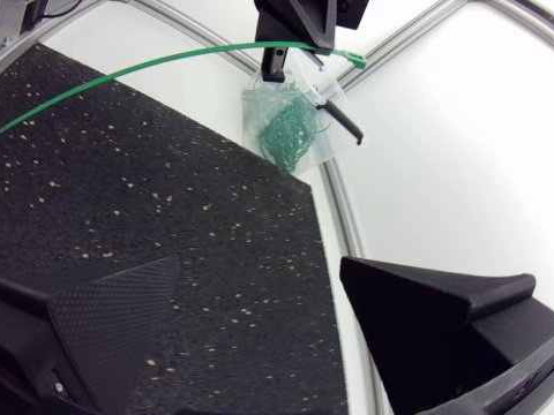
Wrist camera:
depth order the spot at pixel [302, 249] vs the spot at pixel [240, 80] - farther: the spot at pixel [240, 80]
the spot at pixel [141, 137] vs the spot at pixel [313, 324] nearer camera: the spot at pixel [141, 137]
farther target (the spot at pixel [155, 55], the spot at pixel [436, 74]): the spot at pixel [436, 74]
viewer distance to the spot at pixel [481, 259]: 35.9 cm
the spot at pixel [240, 80] to the spot at pixel [436, 74] dist: 52.3 cm
measured distance the spot at pixel [155, 55] to the spot at pixel [302, 249]: 46.3 cm
